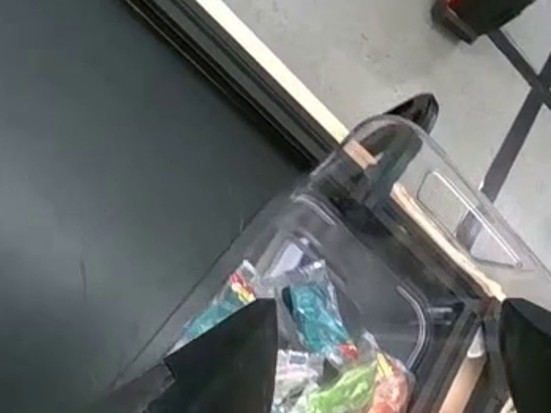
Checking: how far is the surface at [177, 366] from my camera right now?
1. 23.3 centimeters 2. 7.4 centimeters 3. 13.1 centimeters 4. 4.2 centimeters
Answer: 2. 7.4 centimeters
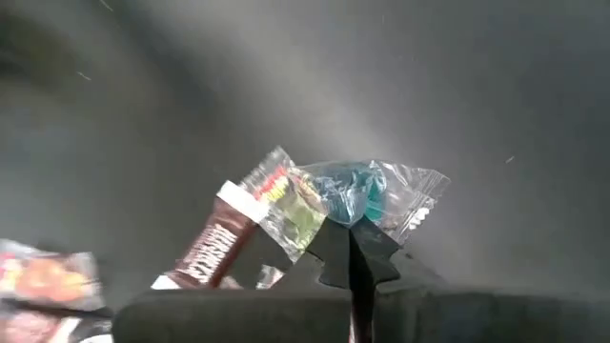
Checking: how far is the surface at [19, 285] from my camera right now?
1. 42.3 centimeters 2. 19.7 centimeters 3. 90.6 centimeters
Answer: 2. 19.7 centimeters
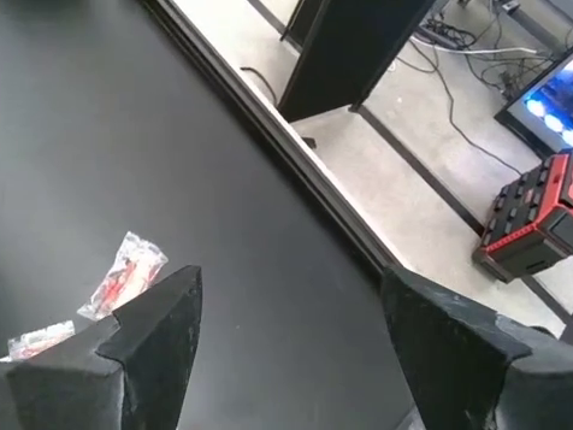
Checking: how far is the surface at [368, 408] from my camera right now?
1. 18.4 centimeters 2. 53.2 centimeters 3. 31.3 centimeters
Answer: 3. 31.3 centimeters
